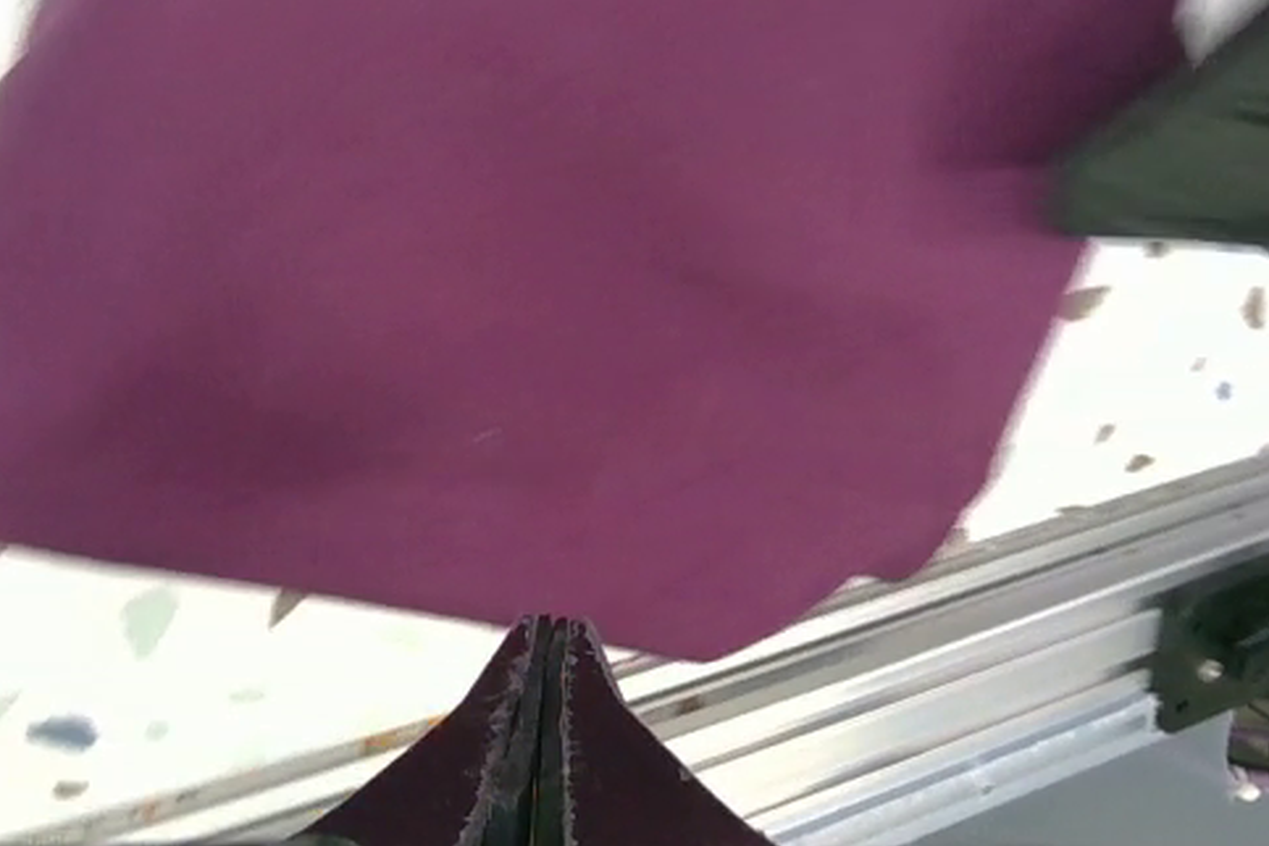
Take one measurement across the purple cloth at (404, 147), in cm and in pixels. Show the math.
True size ≈ 21.2 cm
Opposite edges: (3, 81), (1076, 259)
Apparent size = √((1076 - 3)² + (259 - 81)²) = 1088 px
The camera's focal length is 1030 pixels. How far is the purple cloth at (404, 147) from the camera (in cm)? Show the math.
Depth = focal length × true size / apparent size = 1030 × 21.2 / 1088 = 20.1 cm
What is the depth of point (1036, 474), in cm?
35.4
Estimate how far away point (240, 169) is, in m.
0.163
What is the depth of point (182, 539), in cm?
18.3
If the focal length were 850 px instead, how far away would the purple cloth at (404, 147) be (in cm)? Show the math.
Depth = focal length × true size / apparent size = 850 × 21.2 / 1088 = 16.6 cm
